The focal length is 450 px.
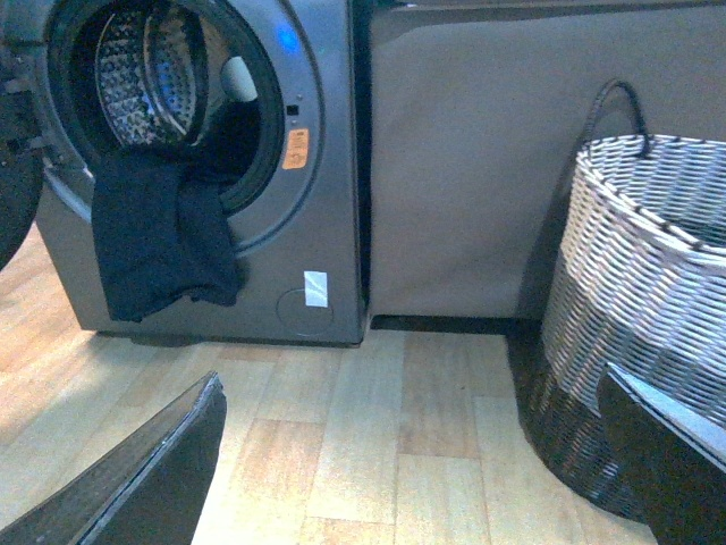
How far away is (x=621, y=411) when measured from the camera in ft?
0.300

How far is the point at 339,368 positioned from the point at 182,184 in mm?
442

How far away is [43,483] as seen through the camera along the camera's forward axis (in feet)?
2.278

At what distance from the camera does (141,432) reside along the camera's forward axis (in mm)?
79

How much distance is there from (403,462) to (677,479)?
0.674 metres

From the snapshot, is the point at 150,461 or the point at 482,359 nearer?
the point at 150,461

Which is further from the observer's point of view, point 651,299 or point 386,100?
point 386,100

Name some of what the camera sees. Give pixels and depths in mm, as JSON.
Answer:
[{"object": "woven two-tone basket", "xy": [641, 295], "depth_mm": 485}, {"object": "clothes", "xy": [159, 239], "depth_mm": 757}]

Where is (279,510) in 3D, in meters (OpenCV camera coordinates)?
(-0.118, 0.329, 0.635)

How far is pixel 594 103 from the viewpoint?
603mm

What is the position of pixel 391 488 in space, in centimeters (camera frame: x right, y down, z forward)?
(4.2, 31.0, 66.3)

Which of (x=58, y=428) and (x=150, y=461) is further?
(x=58, y=428)

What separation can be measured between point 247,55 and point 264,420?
58.4 cm

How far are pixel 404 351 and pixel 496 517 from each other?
36.7 centimetres

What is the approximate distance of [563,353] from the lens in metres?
0.621

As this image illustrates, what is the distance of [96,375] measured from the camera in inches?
34.53

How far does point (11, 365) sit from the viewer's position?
2.931 ft

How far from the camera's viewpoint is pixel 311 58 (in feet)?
2.087
